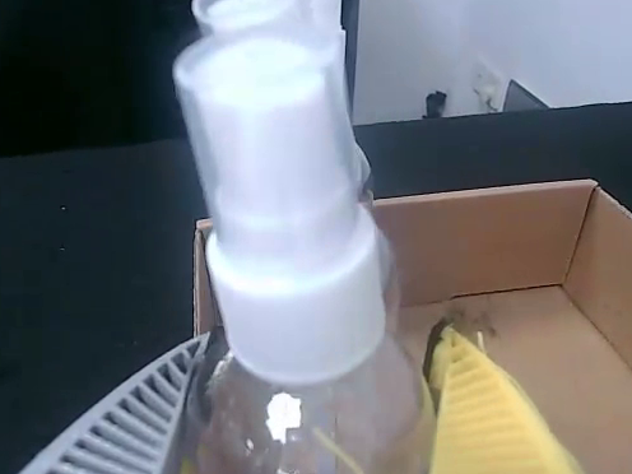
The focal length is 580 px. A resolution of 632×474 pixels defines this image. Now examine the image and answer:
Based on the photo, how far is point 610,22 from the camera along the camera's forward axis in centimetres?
100.7

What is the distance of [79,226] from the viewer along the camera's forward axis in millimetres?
293

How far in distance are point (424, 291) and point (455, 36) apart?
1493mm

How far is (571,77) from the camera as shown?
1.132 meters

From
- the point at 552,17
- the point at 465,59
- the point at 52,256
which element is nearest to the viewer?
the point at 52,256

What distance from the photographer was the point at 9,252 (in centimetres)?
27.5

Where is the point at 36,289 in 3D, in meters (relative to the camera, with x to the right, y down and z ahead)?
(-0.126, 0.024, 0.255)

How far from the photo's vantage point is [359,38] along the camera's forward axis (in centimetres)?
161.7

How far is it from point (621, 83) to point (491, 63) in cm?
45.3

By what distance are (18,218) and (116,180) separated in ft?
0.187

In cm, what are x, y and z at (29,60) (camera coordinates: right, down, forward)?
(-20.9, -12.9, 41.5)

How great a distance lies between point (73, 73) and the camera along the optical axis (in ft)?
1.473

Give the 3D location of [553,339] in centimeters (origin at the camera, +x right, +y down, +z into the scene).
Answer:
(9.8, 4.2, 24.6)

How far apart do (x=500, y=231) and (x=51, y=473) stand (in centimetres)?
19.9

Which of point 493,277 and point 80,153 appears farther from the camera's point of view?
point 80,153

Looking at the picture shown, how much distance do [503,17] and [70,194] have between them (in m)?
1.256

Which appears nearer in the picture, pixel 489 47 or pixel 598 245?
pixel 598 245

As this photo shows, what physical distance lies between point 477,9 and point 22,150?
4.205ft

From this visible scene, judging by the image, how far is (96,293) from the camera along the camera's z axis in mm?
254

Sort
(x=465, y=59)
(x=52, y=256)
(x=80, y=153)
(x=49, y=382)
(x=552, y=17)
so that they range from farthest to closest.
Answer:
(x=465, y=59), (x=552, y=17), (x=80, y=153), (x=52, y=256), (x=49, y=382)

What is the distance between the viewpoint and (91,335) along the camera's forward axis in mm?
234

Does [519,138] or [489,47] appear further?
[489,47]

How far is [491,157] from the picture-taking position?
360mm
